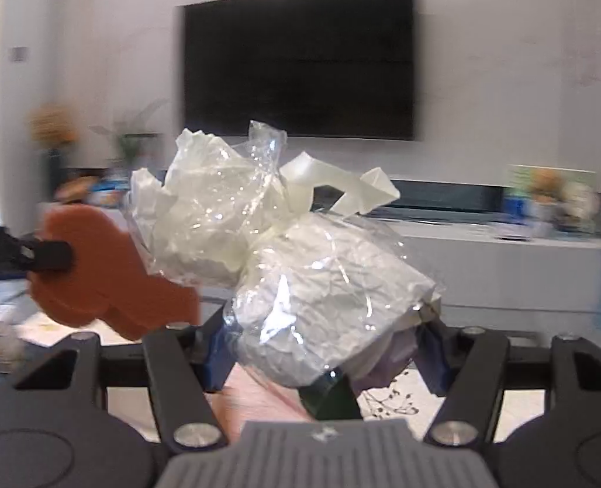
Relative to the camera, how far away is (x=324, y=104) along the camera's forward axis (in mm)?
1868

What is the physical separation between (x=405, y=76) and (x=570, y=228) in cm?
98.8

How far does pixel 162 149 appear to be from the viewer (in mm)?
2313

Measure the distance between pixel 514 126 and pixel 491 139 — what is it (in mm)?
118

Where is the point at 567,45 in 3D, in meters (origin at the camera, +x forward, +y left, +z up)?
(1.525, -1.176, 0.862)

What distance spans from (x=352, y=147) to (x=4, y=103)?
85.48 inches

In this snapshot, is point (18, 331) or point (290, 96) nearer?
point (18, 331)

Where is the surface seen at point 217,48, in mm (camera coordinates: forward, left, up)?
(1941, 413, 936)

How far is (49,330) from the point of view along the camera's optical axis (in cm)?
78.8

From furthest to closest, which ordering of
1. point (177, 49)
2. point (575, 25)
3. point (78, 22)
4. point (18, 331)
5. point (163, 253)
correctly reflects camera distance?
point (78, 22)
point (177, 49)
point (575, 25)
point (18, 331)
point (163, 253)

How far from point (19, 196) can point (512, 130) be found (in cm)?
287.7

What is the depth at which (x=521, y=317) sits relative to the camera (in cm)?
163.2

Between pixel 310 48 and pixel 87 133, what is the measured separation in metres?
1.551

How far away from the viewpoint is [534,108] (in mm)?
1666

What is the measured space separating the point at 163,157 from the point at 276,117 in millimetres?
760

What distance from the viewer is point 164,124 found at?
226.0cm

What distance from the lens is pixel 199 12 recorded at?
75.36 inches

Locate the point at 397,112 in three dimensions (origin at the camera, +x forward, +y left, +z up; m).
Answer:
(1.773, -0.412, 0.559)

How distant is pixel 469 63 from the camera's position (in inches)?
66.96

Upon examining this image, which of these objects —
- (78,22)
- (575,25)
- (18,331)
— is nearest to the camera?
(18,331)

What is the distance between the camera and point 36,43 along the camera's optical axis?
226.0 centimetres

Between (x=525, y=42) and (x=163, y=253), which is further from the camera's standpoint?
(x=525, y=42)

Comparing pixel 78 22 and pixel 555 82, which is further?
pixel 78 22
